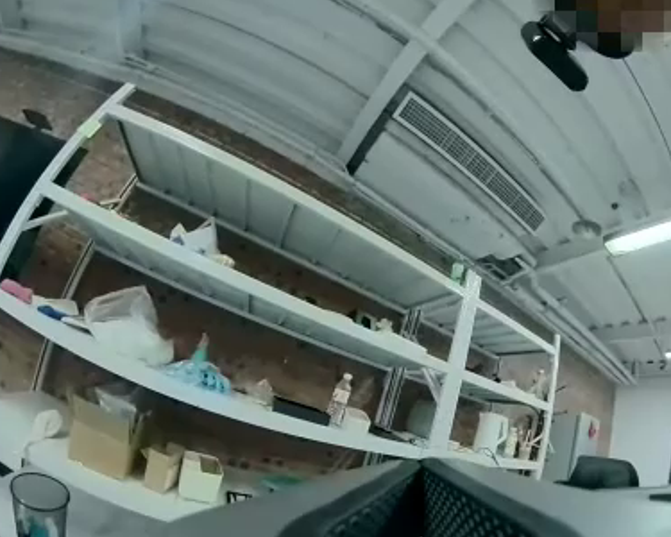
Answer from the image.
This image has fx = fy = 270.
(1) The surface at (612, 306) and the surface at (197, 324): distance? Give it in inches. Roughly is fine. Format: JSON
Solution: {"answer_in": 149}
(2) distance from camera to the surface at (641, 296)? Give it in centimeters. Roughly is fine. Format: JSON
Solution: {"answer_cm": 160}
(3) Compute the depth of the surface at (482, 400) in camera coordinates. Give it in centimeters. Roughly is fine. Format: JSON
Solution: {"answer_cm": 173}
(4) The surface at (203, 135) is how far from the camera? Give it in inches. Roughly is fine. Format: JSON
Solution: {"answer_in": 71}
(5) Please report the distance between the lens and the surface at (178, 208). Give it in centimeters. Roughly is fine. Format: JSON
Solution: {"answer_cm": 158}
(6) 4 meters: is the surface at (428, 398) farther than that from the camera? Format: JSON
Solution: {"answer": false}
